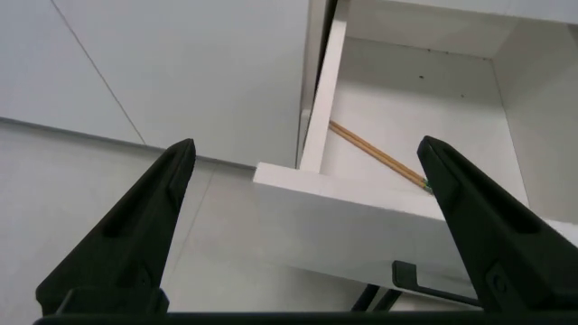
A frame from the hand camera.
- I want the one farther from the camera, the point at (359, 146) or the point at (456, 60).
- the point at (456, 60)
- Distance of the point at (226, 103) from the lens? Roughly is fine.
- around 525 mm
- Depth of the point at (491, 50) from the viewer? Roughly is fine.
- around 501 mm
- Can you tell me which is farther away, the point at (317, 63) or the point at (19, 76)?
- the point at (19, 76)
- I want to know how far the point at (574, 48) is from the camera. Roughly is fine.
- around 357 mm
